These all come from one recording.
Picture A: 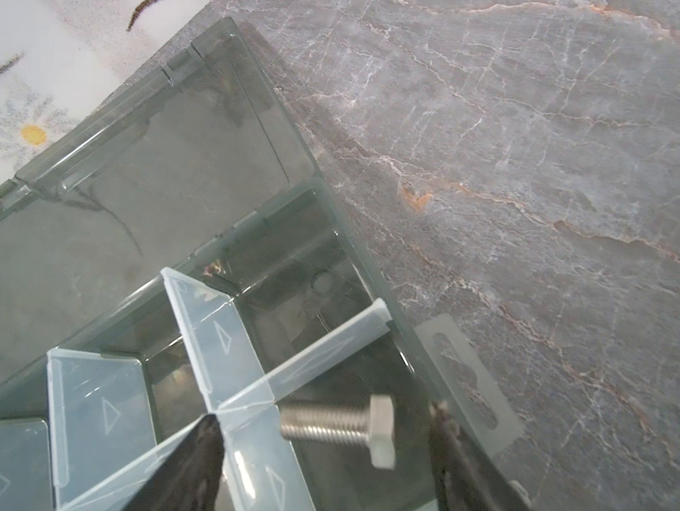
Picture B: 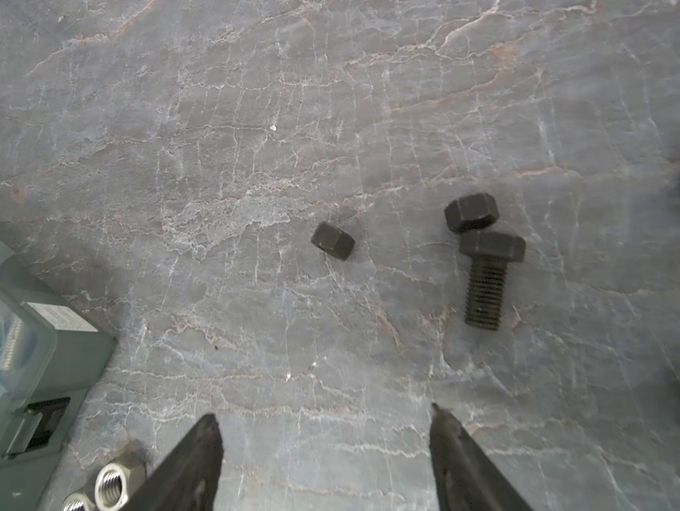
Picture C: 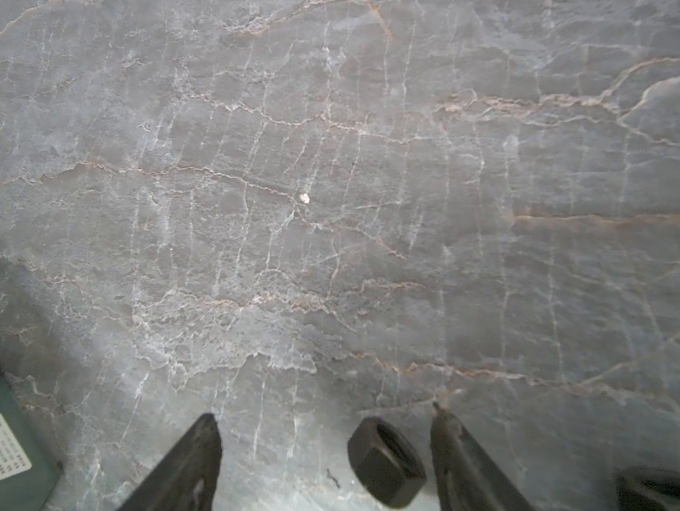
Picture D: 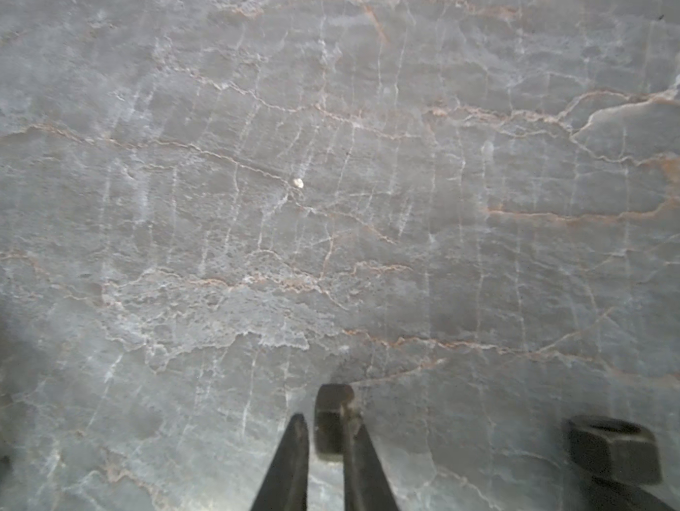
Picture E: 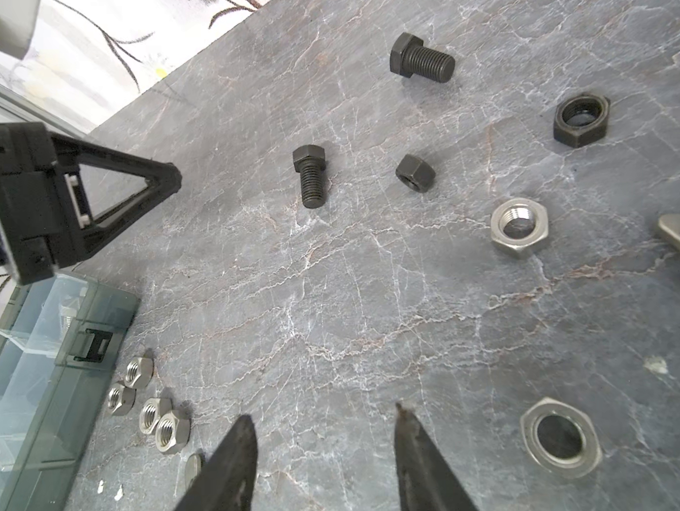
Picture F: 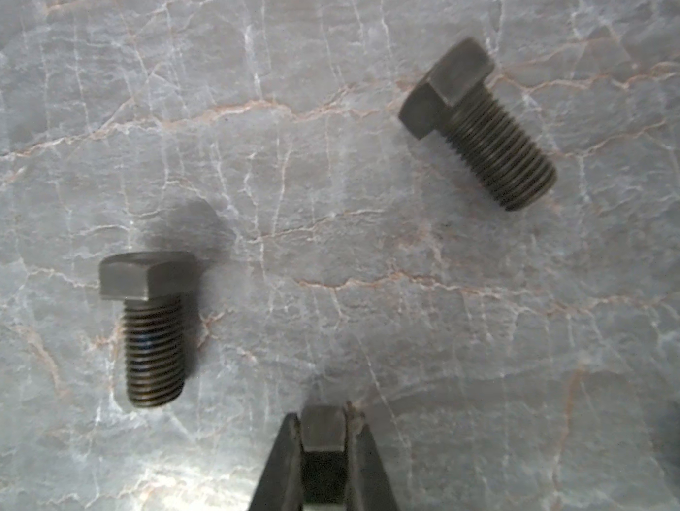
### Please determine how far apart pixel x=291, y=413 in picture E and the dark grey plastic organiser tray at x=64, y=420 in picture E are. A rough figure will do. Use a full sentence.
Measured point to point, pixel x=291, y=413 in picture E and the dark grey plastic organiser tray at x=64, y=420 in picture E are 23 cm apart.

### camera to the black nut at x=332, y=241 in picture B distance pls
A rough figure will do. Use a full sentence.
By my estimate, the black nut at x=332, y=241 in picture B is 17 cm from the camera.

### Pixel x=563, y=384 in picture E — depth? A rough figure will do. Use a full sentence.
Pixel x=563, y=384 in picture E is at a depth of 14 cm.

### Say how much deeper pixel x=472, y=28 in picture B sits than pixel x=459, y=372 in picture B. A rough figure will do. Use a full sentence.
The front-to-back separation from pixel x=459, y=372 in picture B back to pixel x=472, y=28 in picture B is 4 cm.

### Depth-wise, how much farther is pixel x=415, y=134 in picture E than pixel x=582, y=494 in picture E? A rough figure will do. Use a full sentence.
Seen from the camera, pixel x=415, y=134 in picture E lies further off than pixel x=582, y=494 in picture E by about 9 cm.

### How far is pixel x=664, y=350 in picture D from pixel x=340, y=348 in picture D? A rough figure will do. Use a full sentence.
A string stretched from pixel x=664, y=350 in picture D to pixel x=340, y=348 in picture D would measure 11 cm.

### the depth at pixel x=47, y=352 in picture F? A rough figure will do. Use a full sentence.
Looking through the camera, pixel x=47, y=352 in picture F is about 11 cm away.

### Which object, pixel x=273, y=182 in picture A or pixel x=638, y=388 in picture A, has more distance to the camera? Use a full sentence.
As for pixel x=273, y=182 in picture A and pixel x=638, y=388 in picture A, the farther away is pixel x=273, y=182 in picture A.

